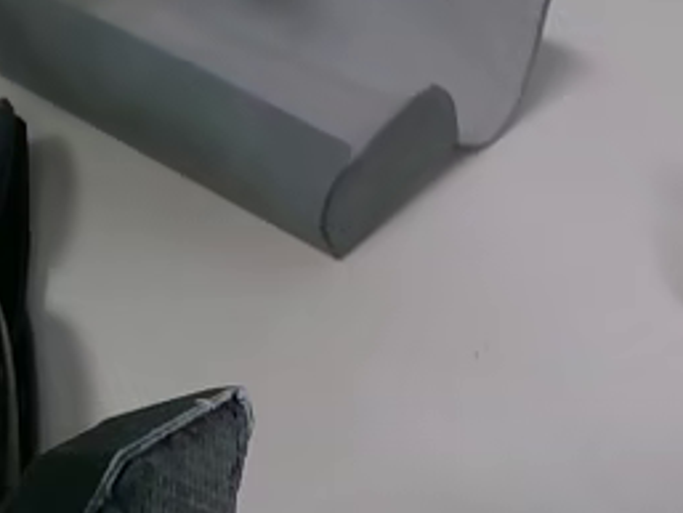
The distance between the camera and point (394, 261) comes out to 290mm.
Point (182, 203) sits 314mm from the camera.
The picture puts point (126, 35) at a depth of 320mm.
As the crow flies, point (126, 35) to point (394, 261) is 103mm.
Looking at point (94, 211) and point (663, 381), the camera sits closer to point (663, 381).
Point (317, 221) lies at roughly 283mm from the camera.
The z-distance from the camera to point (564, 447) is 236mm.
